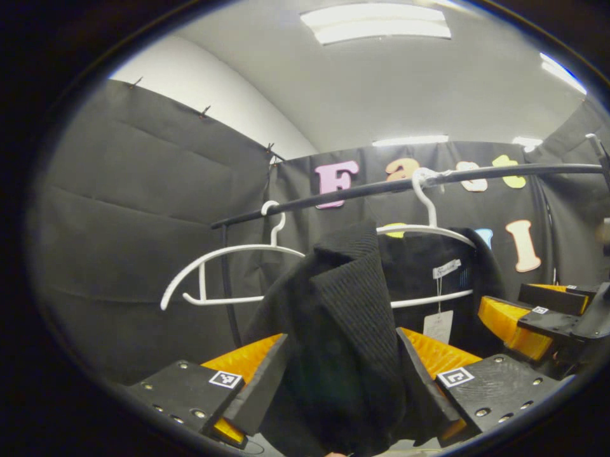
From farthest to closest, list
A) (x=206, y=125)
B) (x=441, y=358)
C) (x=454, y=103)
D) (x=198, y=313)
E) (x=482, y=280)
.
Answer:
1. (x=454, y=103)
2. (x=206, y=125)
3. (x=198, y=313)
4. (x=482, y=280)
5. (x=441, y=358)

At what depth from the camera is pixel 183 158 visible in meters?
0.88

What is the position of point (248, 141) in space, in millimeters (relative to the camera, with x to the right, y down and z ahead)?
(-454, -736, 1365)

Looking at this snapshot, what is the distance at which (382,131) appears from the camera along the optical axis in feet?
8.03

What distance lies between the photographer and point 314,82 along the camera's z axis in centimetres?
173.1

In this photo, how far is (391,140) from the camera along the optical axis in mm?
2540

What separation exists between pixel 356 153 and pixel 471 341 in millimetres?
1323

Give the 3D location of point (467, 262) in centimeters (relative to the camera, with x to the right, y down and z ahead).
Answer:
(23.0, 5.7, 21.9)

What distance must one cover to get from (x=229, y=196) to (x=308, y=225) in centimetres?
51.3

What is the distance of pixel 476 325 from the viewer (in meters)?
0.17

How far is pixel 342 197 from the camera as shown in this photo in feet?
1.09

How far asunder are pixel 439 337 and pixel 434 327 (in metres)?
0.02

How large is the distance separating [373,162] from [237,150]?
0.92m

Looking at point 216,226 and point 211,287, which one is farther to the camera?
point 211,287

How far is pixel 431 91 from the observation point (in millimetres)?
1467

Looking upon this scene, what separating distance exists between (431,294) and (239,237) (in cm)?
106.0

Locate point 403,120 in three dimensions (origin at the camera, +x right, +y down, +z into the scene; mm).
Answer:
(1248, -1690, 2142)

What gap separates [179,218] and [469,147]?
1.65 metres

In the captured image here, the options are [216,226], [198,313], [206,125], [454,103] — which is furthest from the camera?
[454,103]

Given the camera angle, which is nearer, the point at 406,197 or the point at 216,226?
the point at 216,226

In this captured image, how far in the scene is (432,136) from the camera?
223.6cm

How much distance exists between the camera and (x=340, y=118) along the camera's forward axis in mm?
2297

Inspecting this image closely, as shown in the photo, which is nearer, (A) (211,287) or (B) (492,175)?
(B) (492,175)
